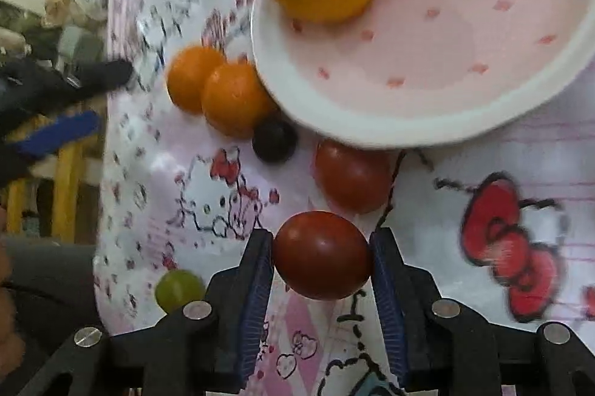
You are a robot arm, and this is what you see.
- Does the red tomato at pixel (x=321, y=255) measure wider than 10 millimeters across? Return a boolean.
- True
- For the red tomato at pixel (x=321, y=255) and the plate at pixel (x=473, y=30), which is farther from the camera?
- The plate
